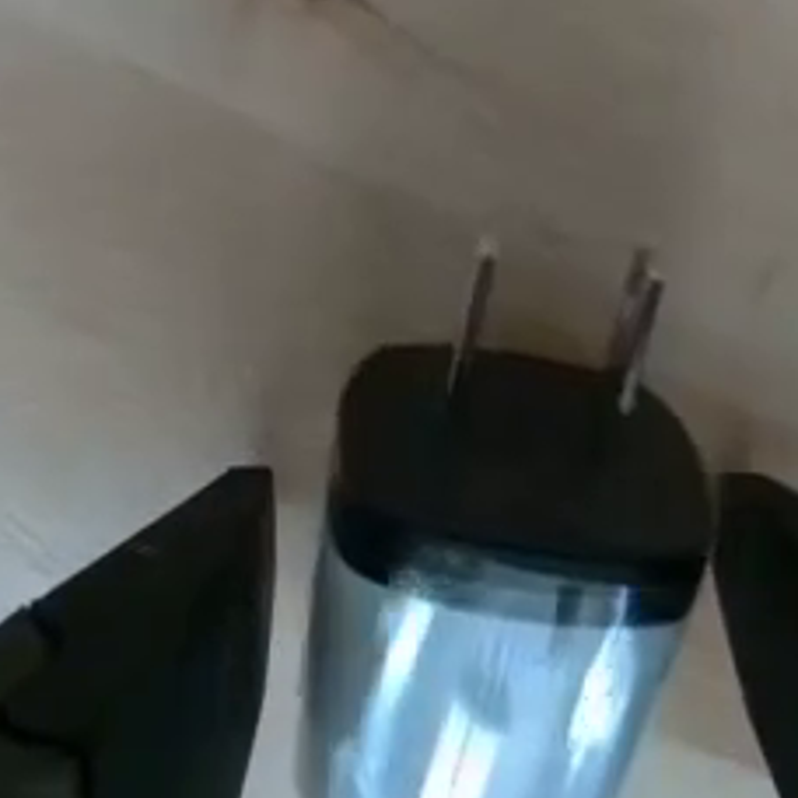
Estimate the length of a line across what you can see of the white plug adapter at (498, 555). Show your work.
Real size ≈ 3.1 cm
Edge pixels: (327, 530), (698, 585)
Size in the image = √((698 - 327)² + (585 - 530)²) = 375 px
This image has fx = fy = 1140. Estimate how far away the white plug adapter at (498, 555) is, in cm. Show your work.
Depth = focal length · real size / size in the image = 1140 · 3.1 / 375 = 9.4 cm
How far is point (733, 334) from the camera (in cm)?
10.2
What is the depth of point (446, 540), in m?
0.089
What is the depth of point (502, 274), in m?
0.101
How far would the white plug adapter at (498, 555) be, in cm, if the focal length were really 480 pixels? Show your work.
Depth = focal length · real size / size in the image = 480 · 3.1 / 375 = 4.0 cm
